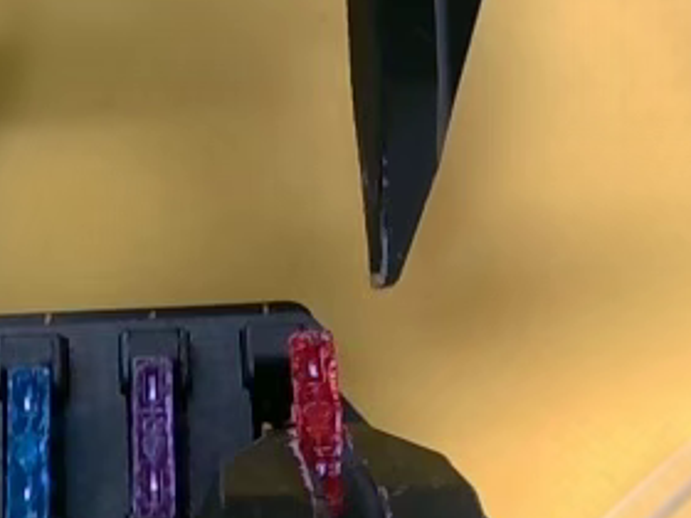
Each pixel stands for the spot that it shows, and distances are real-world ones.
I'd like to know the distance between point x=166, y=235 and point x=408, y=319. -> My estimate is 0.040 m.
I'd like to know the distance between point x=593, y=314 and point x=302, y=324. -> My estimate is 0.060 m.
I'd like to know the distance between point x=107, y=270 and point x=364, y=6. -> My estimate is 0.054 m.
